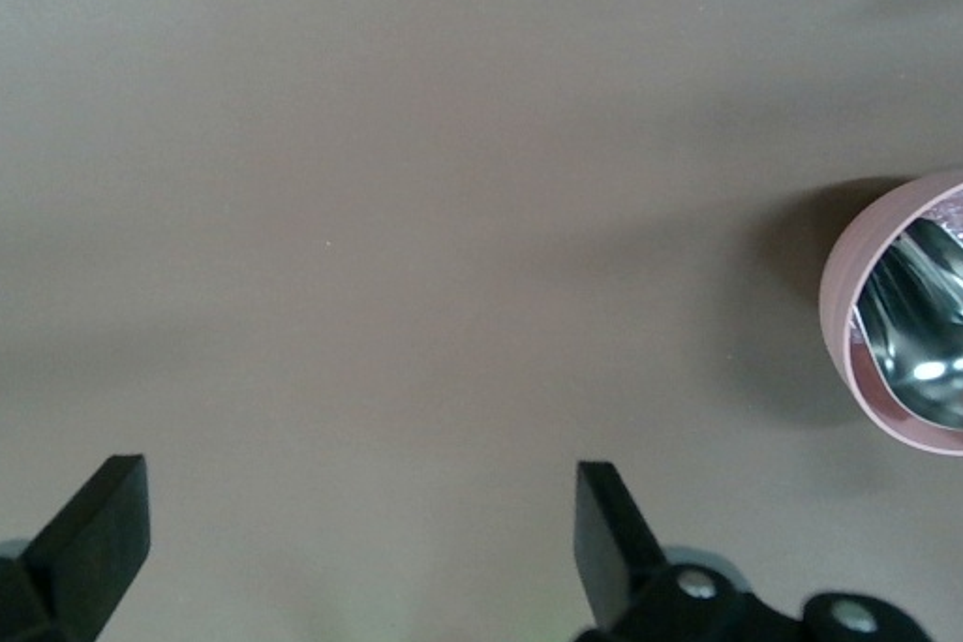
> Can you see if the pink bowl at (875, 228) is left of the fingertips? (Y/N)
N.
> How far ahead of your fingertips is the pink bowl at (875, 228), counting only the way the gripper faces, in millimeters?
306 mm.
